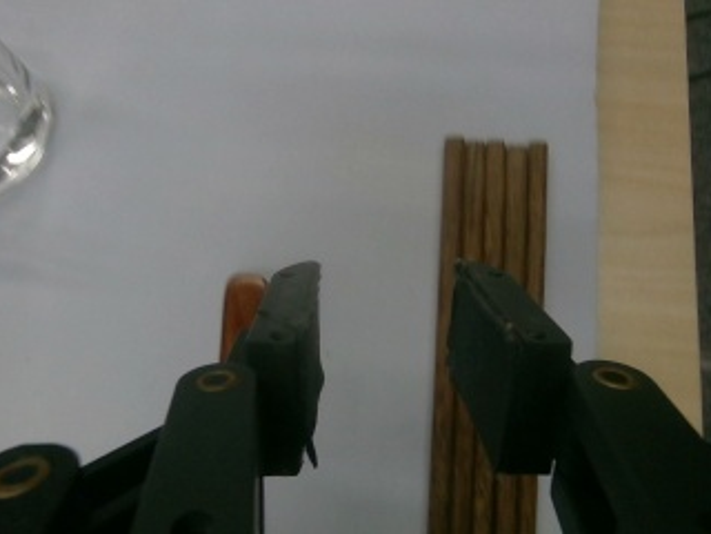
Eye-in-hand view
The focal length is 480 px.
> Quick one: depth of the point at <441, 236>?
about 17.3 cm
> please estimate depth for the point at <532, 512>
about 14.6 cm
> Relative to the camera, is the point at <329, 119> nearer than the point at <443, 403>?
nope
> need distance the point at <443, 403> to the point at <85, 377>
about 12.6 cm
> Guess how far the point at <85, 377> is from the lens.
about 16.9 cm
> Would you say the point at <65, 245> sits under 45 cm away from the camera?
yep
